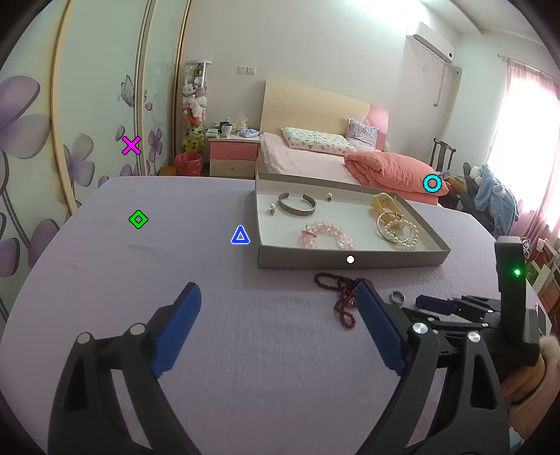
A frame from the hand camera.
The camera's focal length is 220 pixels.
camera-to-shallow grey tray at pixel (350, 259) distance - 10 inches
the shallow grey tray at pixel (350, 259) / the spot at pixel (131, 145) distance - 55 inches
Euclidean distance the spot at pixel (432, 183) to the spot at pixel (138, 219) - 65 inches
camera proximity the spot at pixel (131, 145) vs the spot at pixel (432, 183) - The spot at pixel (131, 145)
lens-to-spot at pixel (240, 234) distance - 11 inches
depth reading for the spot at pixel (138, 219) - 11 inches
